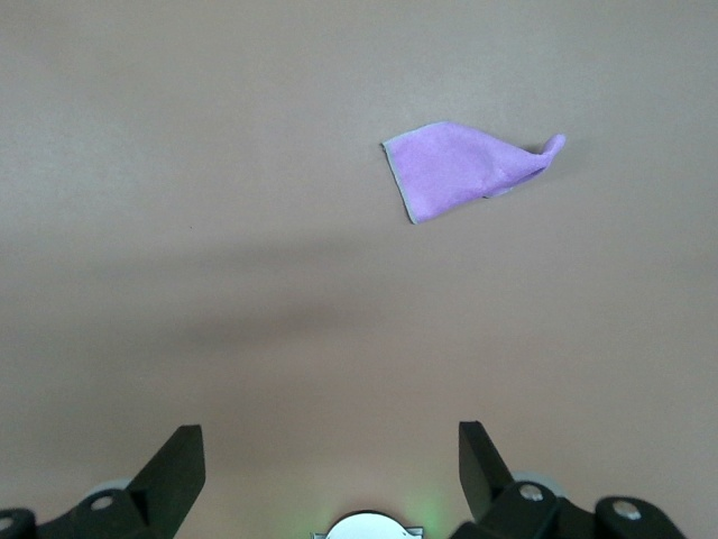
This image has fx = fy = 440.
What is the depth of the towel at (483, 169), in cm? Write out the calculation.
Actual span ≈ 9.9 cm
Edges: (468, 127), (493, 196)
Span in pixels = √((493 − 468)² + (196 − 127)²) = 73 px
Depth = focal length × actual span / span in pixels = 440 × 9.9 / 73 = 59.7 cm
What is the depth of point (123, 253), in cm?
61.9
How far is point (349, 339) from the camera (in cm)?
64.6
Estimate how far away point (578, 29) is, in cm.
55.4
